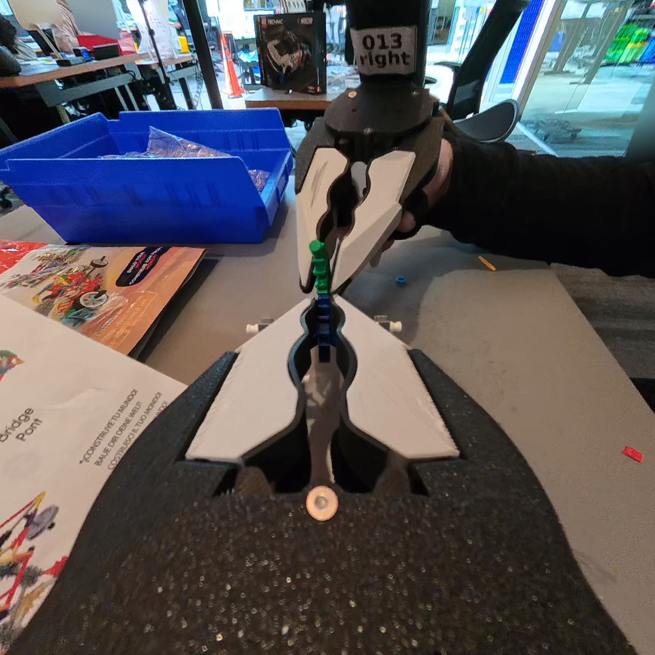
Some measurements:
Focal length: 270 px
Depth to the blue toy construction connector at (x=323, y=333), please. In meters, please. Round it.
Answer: 0.14 meters
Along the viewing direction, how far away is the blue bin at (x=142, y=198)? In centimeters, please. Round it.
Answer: 31 centimeters
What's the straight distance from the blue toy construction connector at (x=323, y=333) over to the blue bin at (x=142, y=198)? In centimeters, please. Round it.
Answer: 30 centimeters
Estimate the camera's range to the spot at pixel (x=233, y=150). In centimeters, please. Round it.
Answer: 44 centimeters
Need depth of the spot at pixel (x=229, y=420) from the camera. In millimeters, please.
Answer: 71 millimeters
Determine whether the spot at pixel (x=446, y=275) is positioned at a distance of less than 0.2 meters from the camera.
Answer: No
